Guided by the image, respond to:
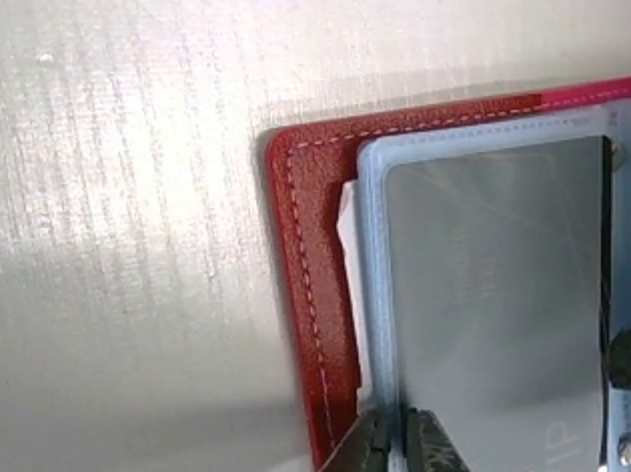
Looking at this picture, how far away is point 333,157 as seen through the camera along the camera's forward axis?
0.460 ft

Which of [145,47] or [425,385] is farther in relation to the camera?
[425,385]

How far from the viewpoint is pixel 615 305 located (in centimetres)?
17.0

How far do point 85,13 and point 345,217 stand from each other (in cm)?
5.1

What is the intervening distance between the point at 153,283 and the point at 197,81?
33 mm

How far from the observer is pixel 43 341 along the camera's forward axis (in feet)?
0.401

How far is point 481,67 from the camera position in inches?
6.13

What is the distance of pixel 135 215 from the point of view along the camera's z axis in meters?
0.127

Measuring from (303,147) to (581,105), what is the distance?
6.4 centimetres

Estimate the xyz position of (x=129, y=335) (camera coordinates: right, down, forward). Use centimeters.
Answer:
(-2.9, 1.6, 12.8)

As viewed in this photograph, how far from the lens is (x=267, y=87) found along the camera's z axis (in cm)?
13.6

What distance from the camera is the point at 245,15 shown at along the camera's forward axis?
133 millimetres

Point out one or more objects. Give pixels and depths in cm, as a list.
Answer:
- grey card [499,305]: 15.4 cm
- card holder [309,287]: 14.0 cm
- white table [61,145]: 12.2 cm

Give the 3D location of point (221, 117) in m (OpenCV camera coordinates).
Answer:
(-0.015, -0.019, 0.133)

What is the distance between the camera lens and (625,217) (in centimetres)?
16.9

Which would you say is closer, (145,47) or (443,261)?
(145,47)

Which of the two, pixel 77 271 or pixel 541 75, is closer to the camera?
pixel 77 271

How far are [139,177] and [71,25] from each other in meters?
0.023
